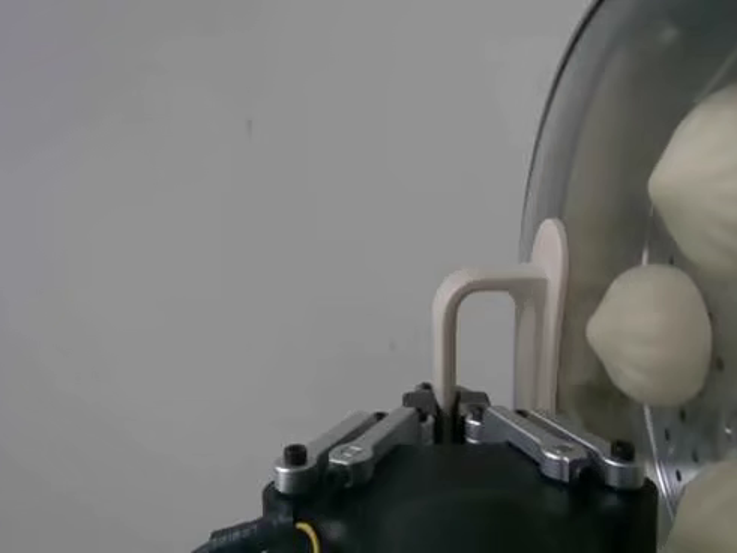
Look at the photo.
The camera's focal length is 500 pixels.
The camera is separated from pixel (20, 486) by 0.587 metres.
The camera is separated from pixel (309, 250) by 0.524 metres.
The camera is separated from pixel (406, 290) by 0.522 metres.
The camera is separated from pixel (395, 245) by 0.516 metres.
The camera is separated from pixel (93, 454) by 0.576 metres.
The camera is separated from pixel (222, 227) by 0.528 metres.
